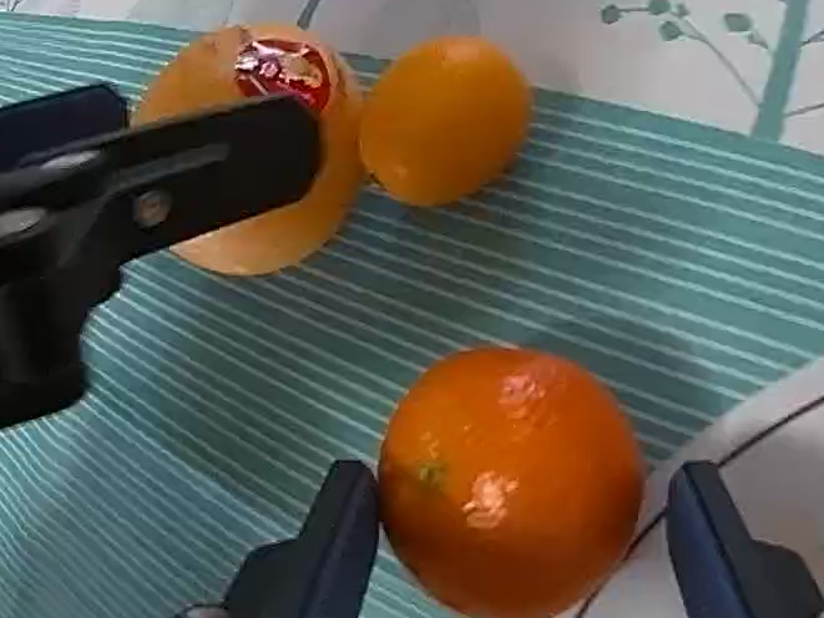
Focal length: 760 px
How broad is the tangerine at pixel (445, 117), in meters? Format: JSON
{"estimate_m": 0.035}
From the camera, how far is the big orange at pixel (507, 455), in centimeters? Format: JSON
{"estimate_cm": 10.3}
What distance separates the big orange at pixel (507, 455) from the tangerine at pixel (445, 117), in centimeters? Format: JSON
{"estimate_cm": 7.0}
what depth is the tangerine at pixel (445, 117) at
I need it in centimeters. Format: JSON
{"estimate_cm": 14.3}
